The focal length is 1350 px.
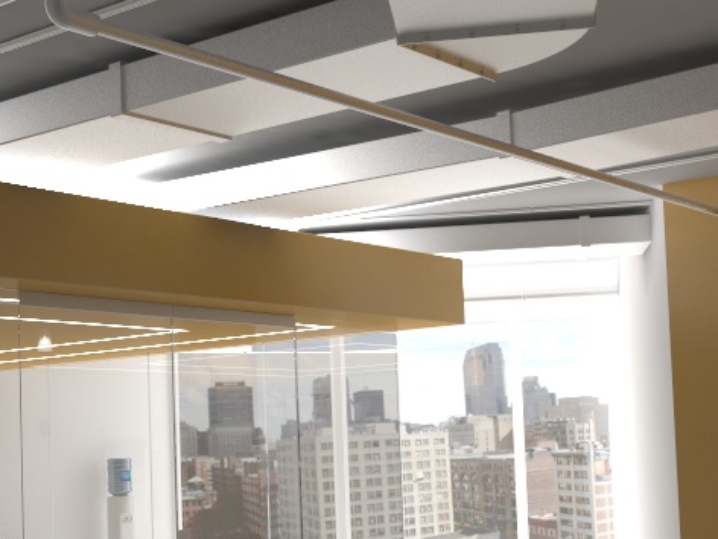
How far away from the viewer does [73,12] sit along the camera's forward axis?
560 cm

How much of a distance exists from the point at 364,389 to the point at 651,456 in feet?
12.5

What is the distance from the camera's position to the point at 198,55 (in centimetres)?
623

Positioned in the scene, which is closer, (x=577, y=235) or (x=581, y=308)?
(x=577, y=235)

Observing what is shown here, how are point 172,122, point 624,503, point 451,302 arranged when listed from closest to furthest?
point 172,122 < point 451,302 < point 624,503

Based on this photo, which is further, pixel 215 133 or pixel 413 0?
pixel 215 133

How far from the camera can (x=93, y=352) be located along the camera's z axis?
10898 millimetres

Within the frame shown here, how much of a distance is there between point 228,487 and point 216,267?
2.07 m

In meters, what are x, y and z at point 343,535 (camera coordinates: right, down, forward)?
(-0.16, 2.64, 13.32)

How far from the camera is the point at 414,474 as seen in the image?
21.6m

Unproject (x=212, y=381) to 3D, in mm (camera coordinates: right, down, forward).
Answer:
(-1318, 1003, 12028)

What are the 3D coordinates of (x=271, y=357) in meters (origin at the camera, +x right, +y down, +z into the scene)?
(-0.83, 0.83, 12.74)

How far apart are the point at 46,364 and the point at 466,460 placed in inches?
476

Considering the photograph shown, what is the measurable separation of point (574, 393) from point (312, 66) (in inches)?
579

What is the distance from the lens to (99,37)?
819 centimetres

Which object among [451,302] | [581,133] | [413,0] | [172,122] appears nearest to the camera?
[413,0]

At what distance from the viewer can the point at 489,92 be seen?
993cm

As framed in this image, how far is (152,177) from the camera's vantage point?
12.3 metres

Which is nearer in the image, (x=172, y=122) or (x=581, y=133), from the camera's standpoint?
(x=172, y=122)

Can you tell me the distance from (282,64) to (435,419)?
47.9ft

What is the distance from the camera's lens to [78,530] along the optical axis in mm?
10535

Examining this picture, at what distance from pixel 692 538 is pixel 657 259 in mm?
2924

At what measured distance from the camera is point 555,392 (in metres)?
21.6
